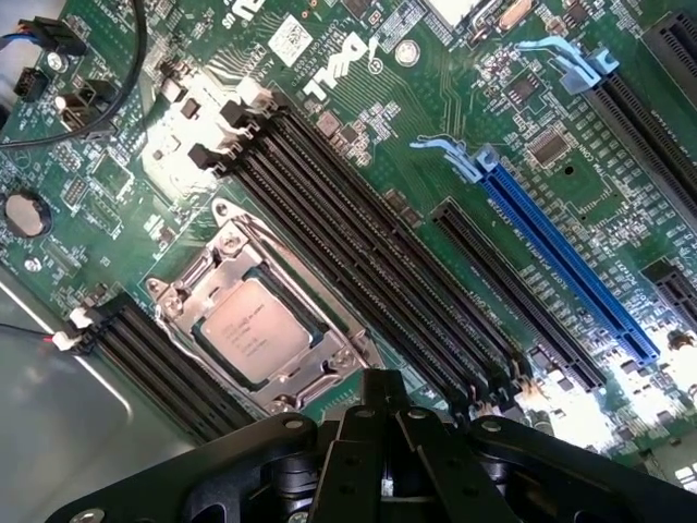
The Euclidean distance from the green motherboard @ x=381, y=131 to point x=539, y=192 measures 6cm.
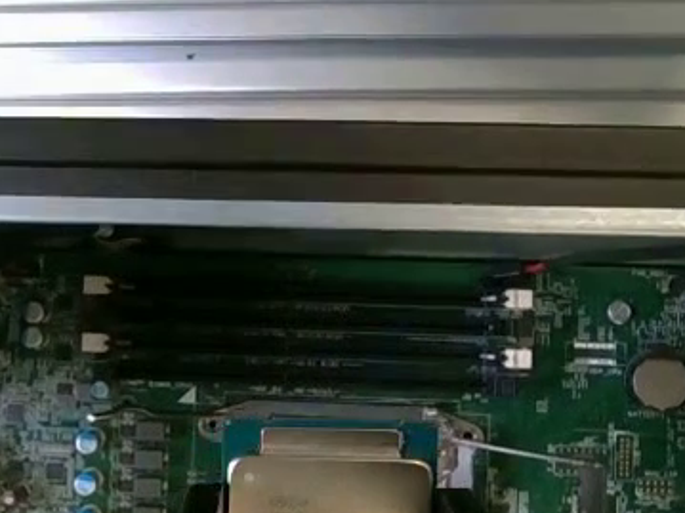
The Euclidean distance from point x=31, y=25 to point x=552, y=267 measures 24cm.
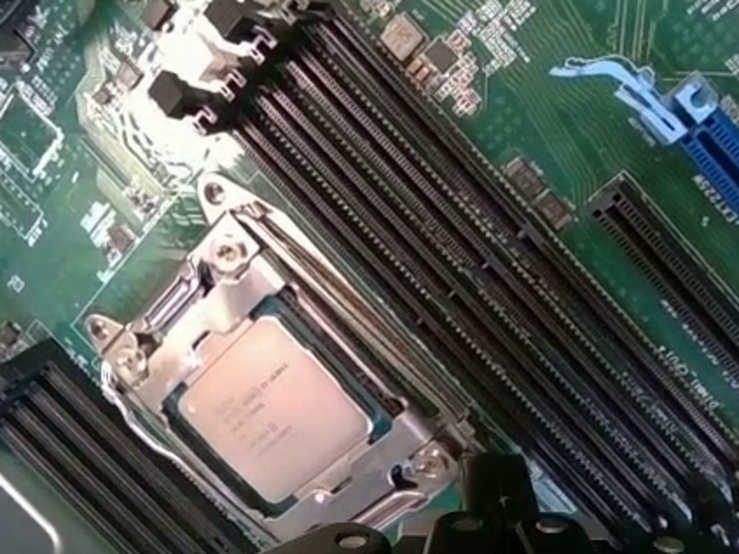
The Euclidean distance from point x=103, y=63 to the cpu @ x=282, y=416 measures 9cm.
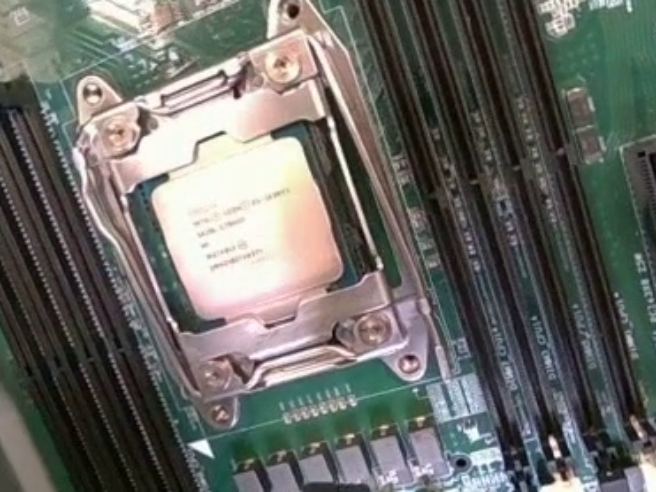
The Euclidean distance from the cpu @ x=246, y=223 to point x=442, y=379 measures 7cm.
